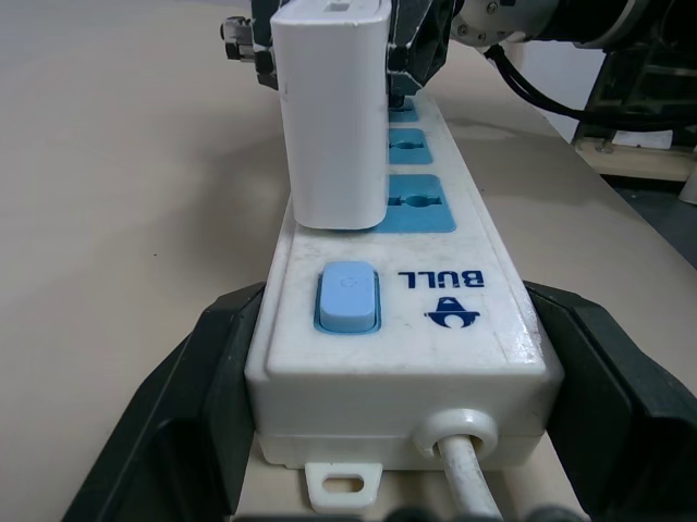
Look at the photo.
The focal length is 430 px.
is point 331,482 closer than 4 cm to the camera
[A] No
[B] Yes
[A] No
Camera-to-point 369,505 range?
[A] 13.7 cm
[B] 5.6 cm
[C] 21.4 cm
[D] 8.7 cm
[D] 8.7 cm
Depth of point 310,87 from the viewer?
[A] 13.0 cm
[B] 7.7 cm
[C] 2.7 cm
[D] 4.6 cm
[B] 7.7 cm
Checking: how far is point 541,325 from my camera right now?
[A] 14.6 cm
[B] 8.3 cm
[B] 8.3 cm
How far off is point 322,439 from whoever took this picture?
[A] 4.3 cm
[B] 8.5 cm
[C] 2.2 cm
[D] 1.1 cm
[B] 8.5 cm
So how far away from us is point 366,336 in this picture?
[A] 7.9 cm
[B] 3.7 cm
[A] 7.9 cm
